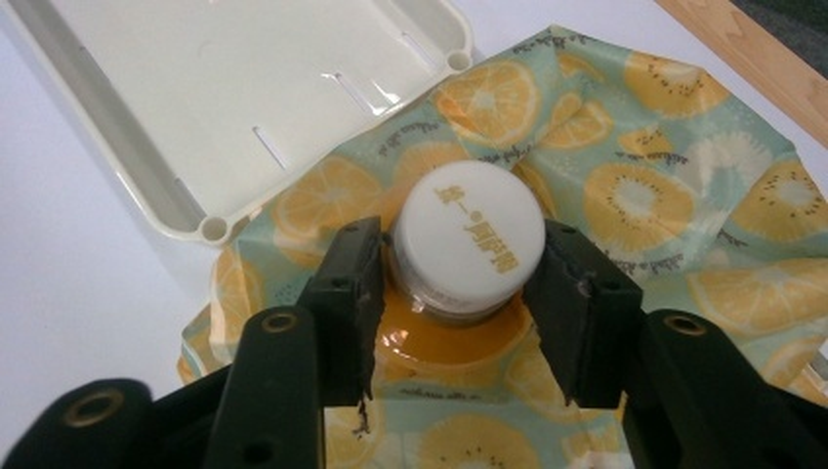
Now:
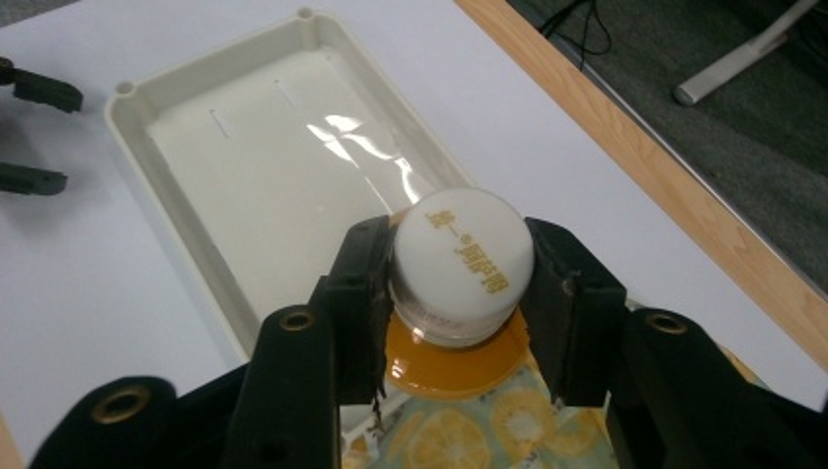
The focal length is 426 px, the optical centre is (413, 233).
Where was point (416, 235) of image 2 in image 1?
moved
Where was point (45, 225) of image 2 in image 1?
out of view
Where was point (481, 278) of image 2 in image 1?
moved
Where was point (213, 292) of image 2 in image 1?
[67, 78]
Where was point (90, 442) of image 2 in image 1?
on the gripper
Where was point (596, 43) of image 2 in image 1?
out of view
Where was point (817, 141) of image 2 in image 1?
out of view
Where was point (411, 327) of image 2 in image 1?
moved
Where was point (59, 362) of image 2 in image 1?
out of view
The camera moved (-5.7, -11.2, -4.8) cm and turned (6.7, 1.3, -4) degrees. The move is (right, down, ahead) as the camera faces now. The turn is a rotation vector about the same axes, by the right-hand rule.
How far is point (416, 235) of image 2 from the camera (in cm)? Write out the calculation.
Same point in image 1: it moved, so can't triangulate
Depth ~ 9.2 cm
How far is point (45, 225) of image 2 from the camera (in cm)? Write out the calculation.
Same point in image 1: out of view, so can't triangulate
Depth ~ 32.3 cm
